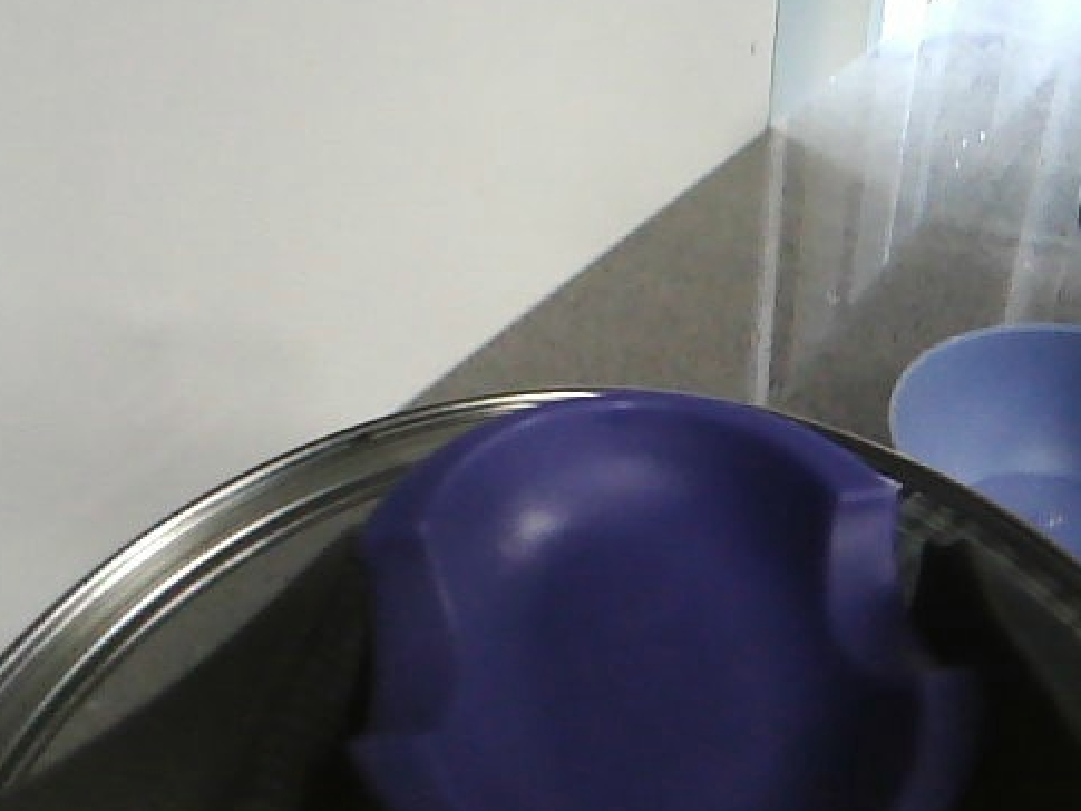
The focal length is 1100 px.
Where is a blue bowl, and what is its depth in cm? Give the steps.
Location: (654, 667)
Endpoints: (375, 634), (912, 634)
Span in pixels = 912 - 375 = 537 px
True span ≈ 5.3 cm
Depth = focal length × true span / span in pixels = 1100 × 5.3 / 537 = 10.9 cm
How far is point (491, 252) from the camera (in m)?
0.532
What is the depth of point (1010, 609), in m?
0.103
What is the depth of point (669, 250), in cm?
63.4
